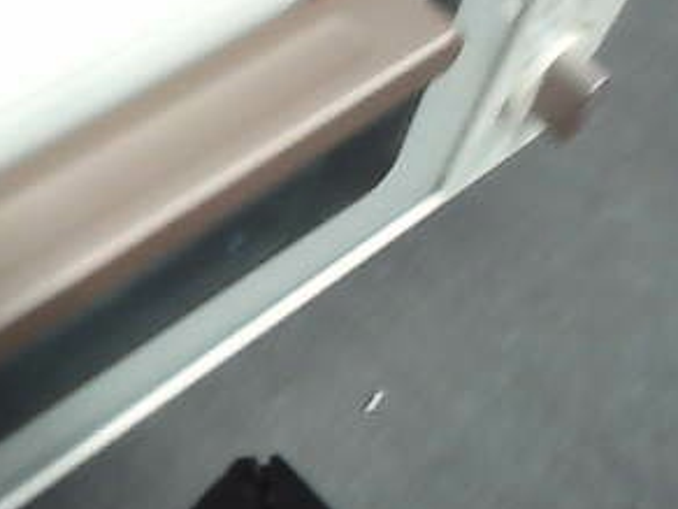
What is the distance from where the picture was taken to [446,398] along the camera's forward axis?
1.240 feet

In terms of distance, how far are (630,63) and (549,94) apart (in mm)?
143

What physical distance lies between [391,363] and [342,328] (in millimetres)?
22

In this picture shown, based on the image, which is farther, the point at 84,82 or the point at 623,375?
the point at 623,375

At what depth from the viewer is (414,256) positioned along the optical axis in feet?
1.33

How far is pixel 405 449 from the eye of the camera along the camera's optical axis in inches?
14.37

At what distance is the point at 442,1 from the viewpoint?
0.26 metres

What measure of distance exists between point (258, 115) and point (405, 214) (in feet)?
0.64

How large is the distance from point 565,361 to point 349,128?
0.730ft

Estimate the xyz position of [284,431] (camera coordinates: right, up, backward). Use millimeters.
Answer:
(-19, -61, -360)

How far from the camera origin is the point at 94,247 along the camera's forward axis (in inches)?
6.57

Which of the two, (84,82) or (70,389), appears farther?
(70,389)

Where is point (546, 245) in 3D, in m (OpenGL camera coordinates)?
(0.081, 0.004, -0.421)

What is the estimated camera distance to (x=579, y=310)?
16.06 inches

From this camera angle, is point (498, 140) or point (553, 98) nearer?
point (553, 98)

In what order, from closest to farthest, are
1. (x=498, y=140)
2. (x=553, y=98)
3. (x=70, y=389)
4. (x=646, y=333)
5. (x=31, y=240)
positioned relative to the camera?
1. (x=31, y=240)
2. (x=70, y=389)
3. (x=553, y=98)
4. (x=498, y=140)
5. (x=646, y=333)

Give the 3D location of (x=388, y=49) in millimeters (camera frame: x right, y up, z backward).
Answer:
(9, 38, -199)

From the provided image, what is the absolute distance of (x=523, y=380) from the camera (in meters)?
0.39

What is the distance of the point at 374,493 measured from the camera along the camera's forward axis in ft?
1.16

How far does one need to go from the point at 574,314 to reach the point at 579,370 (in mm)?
23

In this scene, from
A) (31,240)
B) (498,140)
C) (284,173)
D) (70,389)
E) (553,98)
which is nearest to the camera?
(31,240)

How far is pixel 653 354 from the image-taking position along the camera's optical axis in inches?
15.88

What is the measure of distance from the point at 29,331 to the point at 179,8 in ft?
0.20
